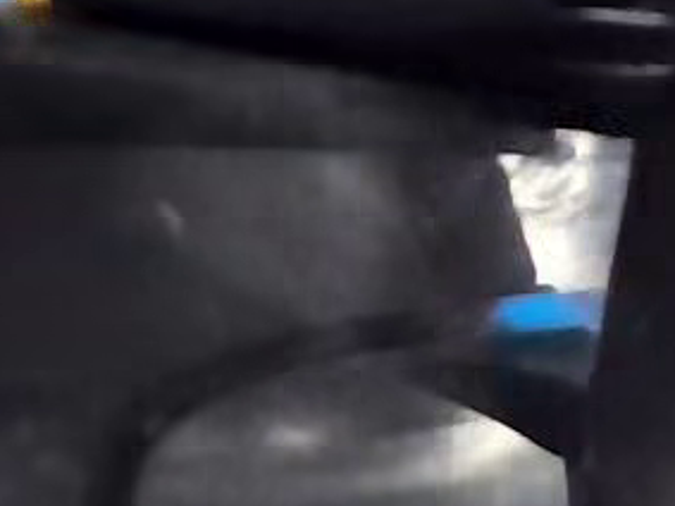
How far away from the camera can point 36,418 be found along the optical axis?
0.265 feet

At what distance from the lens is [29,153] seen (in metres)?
0.076

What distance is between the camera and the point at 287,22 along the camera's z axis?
62mm

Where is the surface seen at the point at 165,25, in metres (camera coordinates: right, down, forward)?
(-0.015, -0.020, 0.066)

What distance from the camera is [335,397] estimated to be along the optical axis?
0.080m

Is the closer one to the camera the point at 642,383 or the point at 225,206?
the point at 642,383

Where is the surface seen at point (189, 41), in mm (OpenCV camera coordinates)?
(-14, -20, 70)

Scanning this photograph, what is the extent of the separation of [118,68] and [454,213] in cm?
3.6

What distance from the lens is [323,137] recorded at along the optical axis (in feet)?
0.255

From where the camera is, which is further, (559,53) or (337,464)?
(337,464)

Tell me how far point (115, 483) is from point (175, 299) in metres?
0.021

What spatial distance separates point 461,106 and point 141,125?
33 mm

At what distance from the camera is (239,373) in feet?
0.257

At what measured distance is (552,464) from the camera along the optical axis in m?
0.089

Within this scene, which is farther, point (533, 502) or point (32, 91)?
point (533, 502)

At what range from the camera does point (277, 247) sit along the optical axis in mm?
76

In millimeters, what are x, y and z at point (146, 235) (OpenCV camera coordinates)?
(-19, -2, 76)

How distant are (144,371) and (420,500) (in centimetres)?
3.5

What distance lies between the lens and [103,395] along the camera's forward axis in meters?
0.081

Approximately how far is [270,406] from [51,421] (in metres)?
0.022
